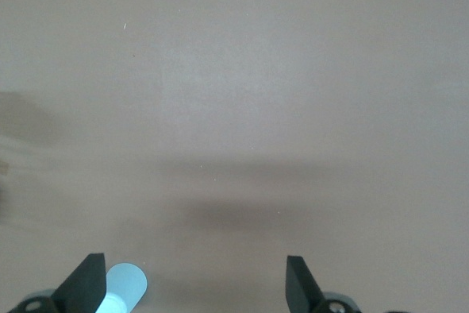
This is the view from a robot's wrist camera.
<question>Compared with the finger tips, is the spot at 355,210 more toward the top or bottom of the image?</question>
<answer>Top.</answer>
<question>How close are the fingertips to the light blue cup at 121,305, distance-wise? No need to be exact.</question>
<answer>38 cm.</answer>
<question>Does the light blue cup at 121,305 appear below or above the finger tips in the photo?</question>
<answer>Below.</answer>
